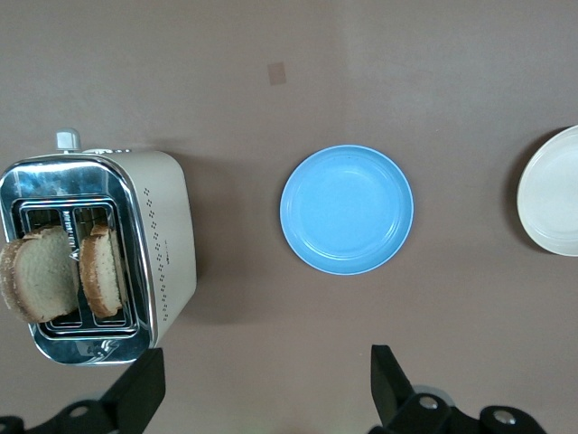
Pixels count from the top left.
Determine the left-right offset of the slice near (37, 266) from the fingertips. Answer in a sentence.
The arm's lateral step to align the jaws with the slice near (37, 266) is 259 mm left.
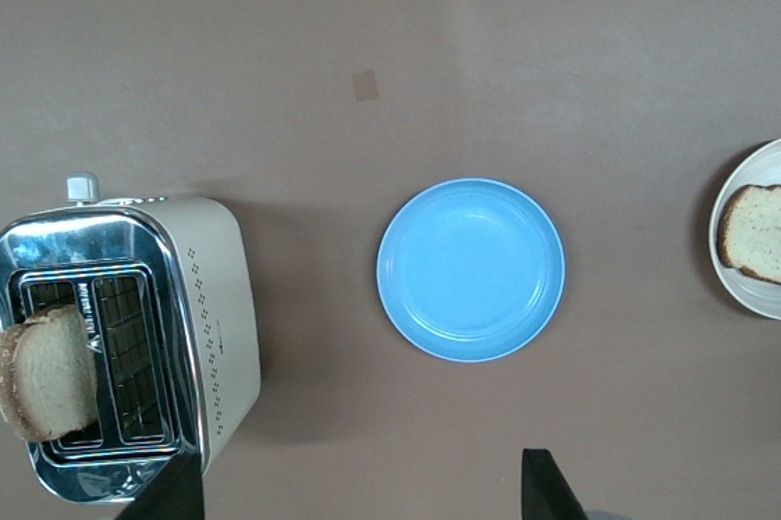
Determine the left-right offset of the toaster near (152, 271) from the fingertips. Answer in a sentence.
The arm's lateral step to align the jaws with the toaster near (152, 271) is 182 mm left.
